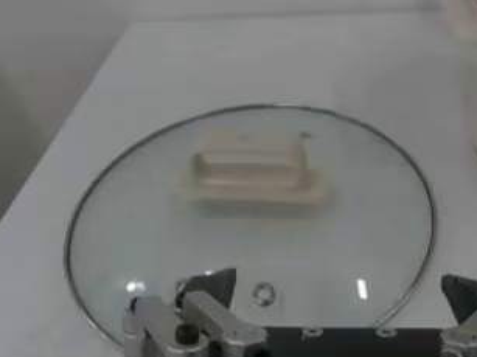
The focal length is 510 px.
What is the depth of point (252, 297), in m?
0.336
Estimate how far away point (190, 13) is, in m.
0.679
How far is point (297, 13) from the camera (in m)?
0.681
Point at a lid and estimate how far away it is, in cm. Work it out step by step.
Position in the image: (274, 191)
Endpoints: (70, 228), (434, 208)
Size in the image = sqrt((434 - 70)^2 + (228 - 208)^2) = 365 px
Physical size ≈ 28.5 cm
Distance = focal length * physical size / size in the image = 510 * 28.5 / 365 = 39.8 cm
